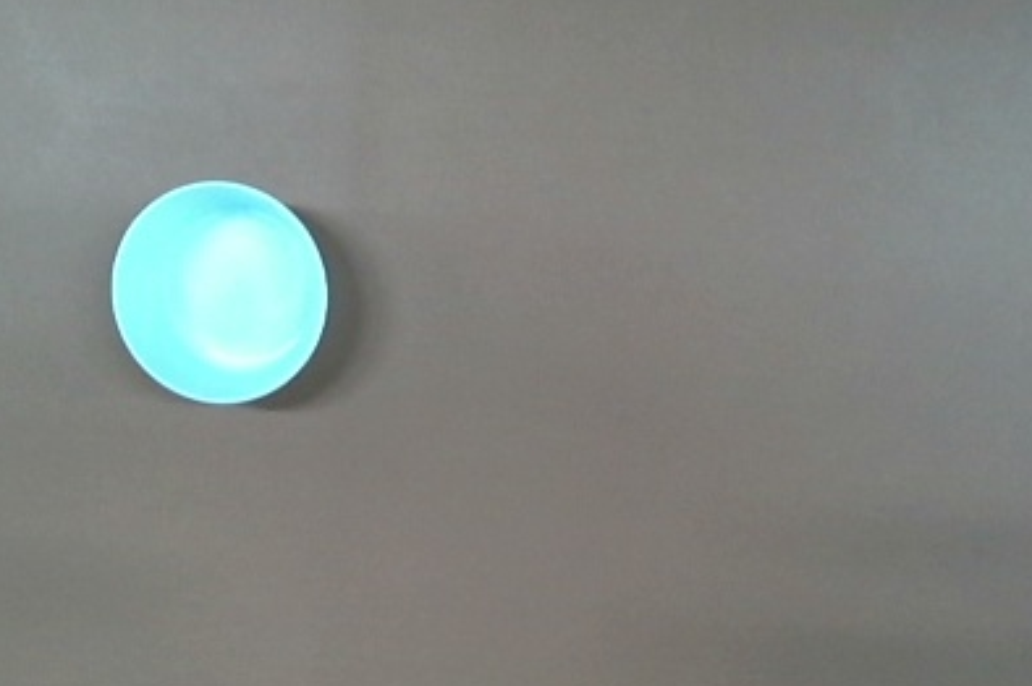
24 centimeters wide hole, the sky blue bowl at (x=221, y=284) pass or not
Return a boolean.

true

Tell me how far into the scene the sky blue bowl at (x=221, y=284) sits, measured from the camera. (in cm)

58.3

